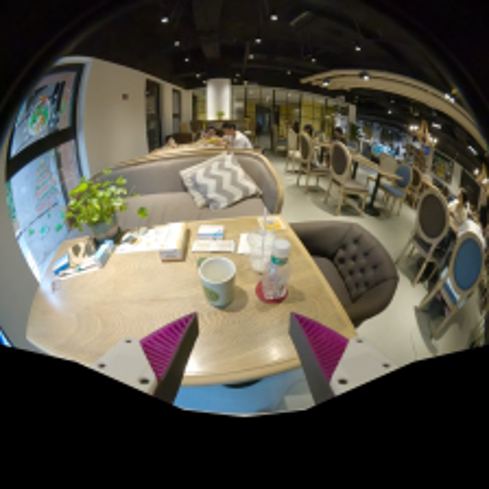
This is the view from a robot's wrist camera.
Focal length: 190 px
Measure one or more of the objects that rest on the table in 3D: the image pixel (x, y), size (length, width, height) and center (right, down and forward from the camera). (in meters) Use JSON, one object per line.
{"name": "white paper cup", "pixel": [217, 273], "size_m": [0.092, 0.085, 0.097], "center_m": [-0.070, 0.098, 0.465]}

